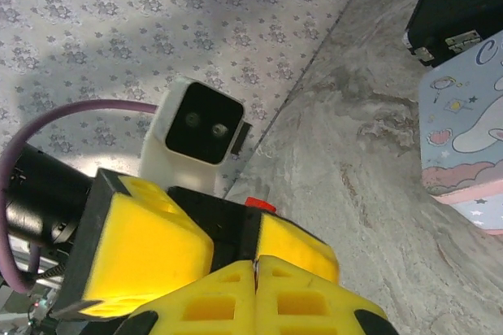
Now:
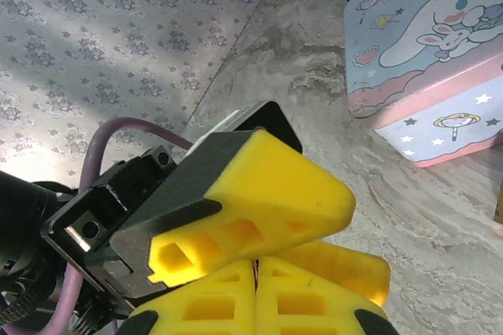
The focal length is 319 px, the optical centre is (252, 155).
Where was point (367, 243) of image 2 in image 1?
[435, 298]
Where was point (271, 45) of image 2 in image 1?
[338, 87]
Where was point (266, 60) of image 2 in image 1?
[333, 101]
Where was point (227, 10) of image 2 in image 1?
[295, 46]
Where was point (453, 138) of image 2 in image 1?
out of view
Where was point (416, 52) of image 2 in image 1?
[488, 144]
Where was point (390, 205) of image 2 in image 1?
[458, 265]
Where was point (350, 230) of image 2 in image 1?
[418, 282]
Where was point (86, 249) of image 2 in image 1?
hidden
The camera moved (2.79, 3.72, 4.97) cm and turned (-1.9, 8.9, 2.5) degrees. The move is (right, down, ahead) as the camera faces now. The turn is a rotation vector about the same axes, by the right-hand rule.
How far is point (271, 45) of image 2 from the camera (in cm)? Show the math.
Same point in image 1: (338, 87)
Lens distortion: small
With the camera's turn undone = (338, 87) rotated by (1.9, -8.9, -2.5) degrees = (284, 75)
Disparity in y = 75 − 45 = 30 px
Pixels from centre = 75 − 155 = -80 px
Depth = (focal length × move down − pixels from centre × move ahead) ÷ disparity = (319 × 3.72 − (-80) × 4.97) ÷ 30 = (1186.68 − (-397.6)) ÷ 30 = 1584.28 ÷ 30 = 52.8 cm
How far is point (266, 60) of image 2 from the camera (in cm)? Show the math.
Same point in image 1: (333, 101)
Lens distortion: small
With the camera's turn undone = (333, 101) rotated by (1.9, -8.9, -2.5) degrees = (280, 89)
Disparity in y = 89 − 60 = 29 px
Pixels from centre = 89 − 155 = -66 px
Depth = (focal length × move down − pixels from centre × move ahead) ÷ disparity = (319 × 3.72 − (-66) × 4.97) ÷ 29 = (1186.68 − (-328.02)) ÷ 29 = 1514.7 ÷ 29 = 52.2 cm
